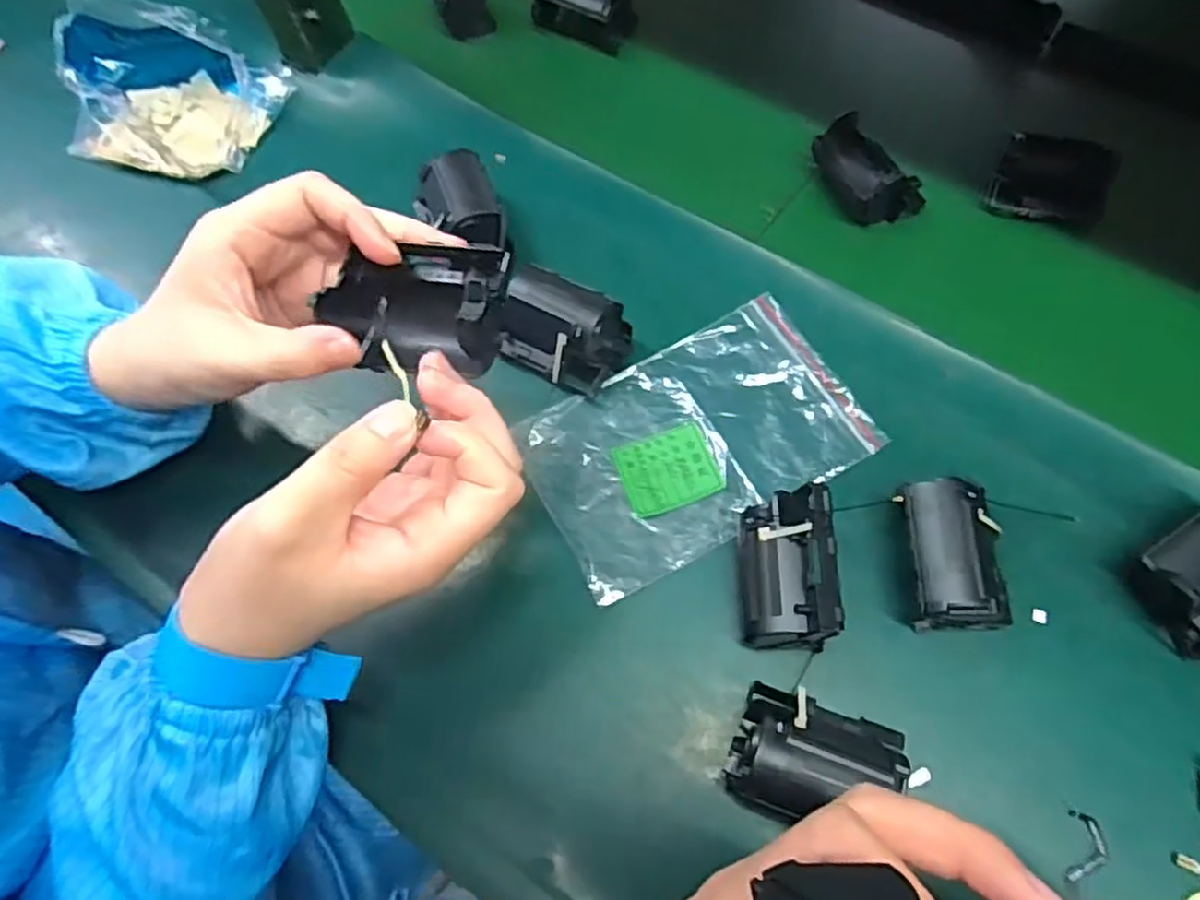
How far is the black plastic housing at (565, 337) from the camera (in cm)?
39.9
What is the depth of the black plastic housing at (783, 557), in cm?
33.7
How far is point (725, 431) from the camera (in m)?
0.386
